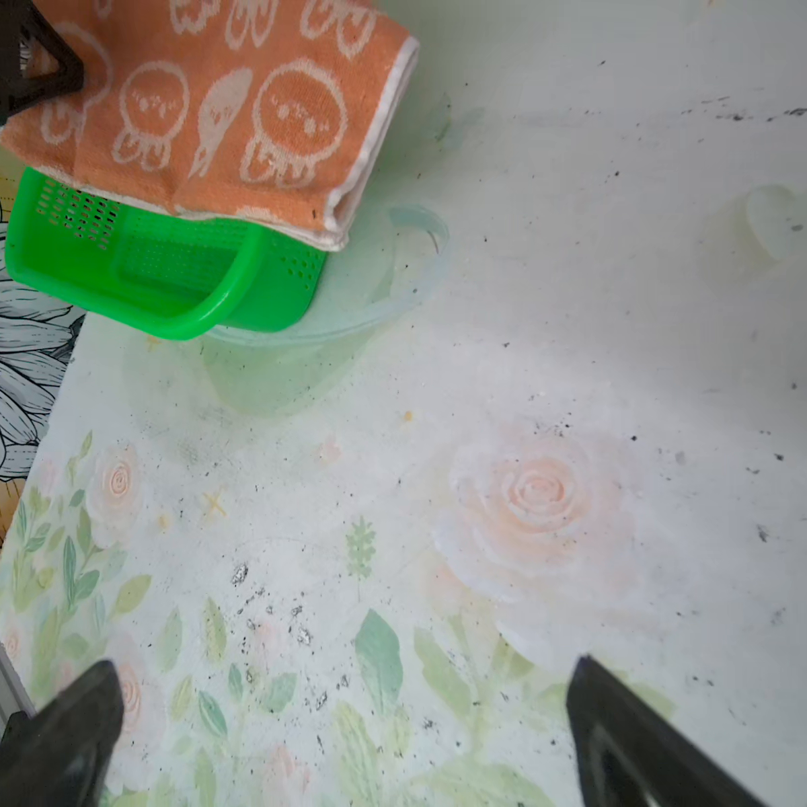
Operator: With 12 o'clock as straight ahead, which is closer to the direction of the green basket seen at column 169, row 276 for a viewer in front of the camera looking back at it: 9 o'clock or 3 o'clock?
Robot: 3 o'clock
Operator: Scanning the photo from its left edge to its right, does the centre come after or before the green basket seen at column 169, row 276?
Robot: after
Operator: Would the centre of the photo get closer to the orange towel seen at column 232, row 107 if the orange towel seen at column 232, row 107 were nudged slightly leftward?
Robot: no
